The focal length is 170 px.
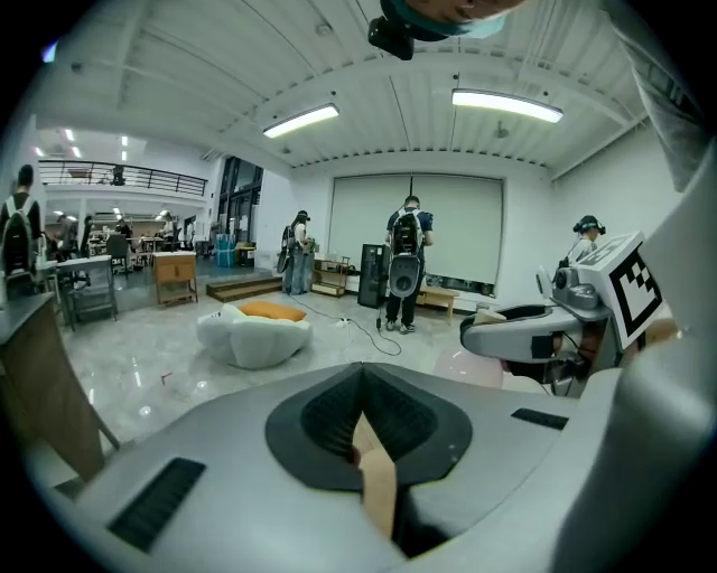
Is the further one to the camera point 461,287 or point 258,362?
point 461,287

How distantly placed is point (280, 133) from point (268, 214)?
8.729 feet

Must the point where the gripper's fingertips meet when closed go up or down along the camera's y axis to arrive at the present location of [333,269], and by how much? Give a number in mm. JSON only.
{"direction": "up", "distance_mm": 345}

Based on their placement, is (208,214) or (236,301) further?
(208,214)

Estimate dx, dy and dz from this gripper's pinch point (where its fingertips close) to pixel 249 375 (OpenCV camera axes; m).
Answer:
(-0.817, 0.625, 0.902)

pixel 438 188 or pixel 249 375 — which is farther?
pixel 438 188

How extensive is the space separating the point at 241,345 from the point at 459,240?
11.295ft

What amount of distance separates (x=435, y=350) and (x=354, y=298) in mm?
1955

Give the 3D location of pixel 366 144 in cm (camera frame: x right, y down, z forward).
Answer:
(12.1, -255.5, 261.3)

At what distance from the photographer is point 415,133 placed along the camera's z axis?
83.48 inches

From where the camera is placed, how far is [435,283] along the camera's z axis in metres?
3.09

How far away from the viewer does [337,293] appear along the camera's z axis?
3.27m

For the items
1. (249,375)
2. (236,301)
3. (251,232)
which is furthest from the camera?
(251,232)

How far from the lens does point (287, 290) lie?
3192 millimetres

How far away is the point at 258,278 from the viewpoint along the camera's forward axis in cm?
321.2

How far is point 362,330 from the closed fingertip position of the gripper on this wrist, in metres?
1.95

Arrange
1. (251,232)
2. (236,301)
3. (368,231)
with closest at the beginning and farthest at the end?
1. (236,301)
2. (368,231)
3. (251,232)

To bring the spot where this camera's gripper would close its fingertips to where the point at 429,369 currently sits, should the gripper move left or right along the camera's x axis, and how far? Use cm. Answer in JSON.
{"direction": "right", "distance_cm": 60.2}

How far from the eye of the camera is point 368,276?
2811mm

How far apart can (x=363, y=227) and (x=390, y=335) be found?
235.6cm

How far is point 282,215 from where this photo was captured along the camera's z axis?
12.840ft

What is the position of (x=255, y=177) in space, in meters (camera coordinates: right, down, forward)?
(-3.308, -3.355, 4.350)

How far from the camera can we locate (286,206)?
3842mm

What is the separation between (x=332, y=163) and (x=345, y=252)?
6.645 feet

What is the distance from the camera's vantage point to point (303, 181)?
358.0 centimetres

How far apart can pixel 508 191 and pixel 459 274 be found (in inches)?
70.92

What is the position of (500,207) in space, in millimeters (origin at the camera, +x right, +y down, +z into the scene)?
(2583, -1393, 2443)
